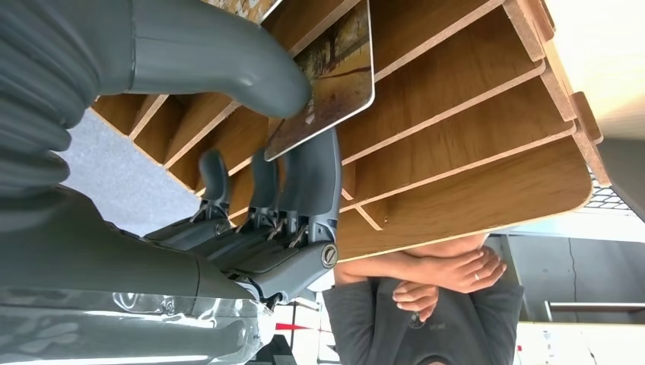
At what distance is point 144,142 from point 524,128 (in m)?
0.187

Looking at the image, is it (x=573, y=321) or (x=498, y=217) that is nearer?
(x=498, y=217)

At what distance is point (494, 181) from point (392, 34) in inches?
2.96

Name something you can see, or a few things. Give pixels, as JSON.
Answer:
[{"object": "card", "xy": [331, 72]}]

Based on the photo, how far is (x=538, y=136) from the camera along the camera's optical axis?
0.355 ft

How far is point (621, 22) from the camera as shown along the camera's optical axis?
0.188 meters

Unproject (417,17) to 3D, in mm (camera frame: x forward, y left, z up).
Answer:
(108, -32, 56)

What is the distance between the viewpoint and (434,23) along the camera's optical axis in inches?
3.91

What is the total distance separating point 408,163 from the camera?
14.5 centimetres

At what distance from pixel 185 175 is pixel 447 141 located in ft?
0.485

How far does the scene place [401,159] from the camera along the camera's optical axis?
14.8 cm

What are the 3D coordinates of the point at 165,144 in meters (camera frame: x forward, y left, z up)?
(0.196, 0.094, 0.026)

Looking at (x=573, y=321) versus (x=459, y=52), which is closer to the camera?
(x=459, y=52)

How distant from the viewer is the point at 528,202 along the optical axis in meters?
0.126

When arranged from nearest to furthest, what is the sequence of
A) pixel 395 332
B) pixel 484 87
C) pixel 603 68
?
pixel 484 87 < pixel 603 68 < pixel 395 332

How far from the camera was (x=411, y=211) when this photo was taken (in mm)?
165

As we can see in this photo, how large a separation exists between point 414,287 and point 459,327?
0.229m

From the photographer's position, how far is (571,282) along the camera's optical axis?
1.865 meters
